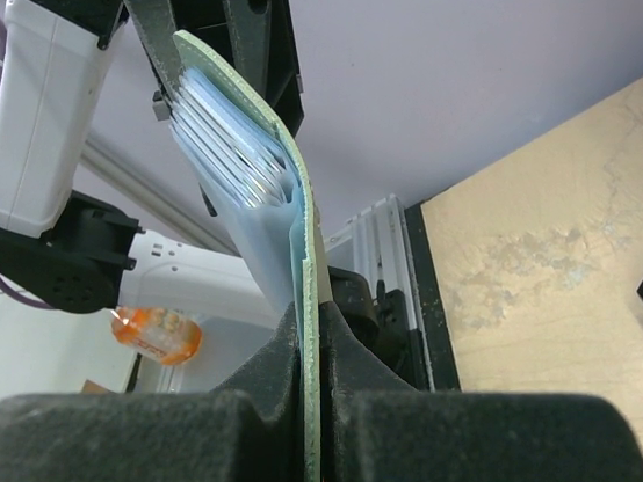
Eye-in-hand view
Question: Please tell me the depth of the spot at pixel (356, 161) as seen from the camera. Measure in metres. Leave out the unit.
Answer: 0.716

Question: Please tell me the depth of the spot at pixel (368, 111) as seen from the camera. Measure in metres. Leave out the unit.
Answer: 0.655

Question: Please tell me the depth of the spot at pixel (472, 175) as seen from the camera. Measure in metres. Leave out the unit.
Answer: 0.672

Question: Please tell me the depth of the spot at pixel (28, 181) as seen from the camera. Measure in metres. Leave out the unit.
Answer: 0.336

Question: Please tell me the depth of the spot at pixel (580, 275) as seen from the camera. Measure in metres. Leave out the unit.
Answer: 0.469

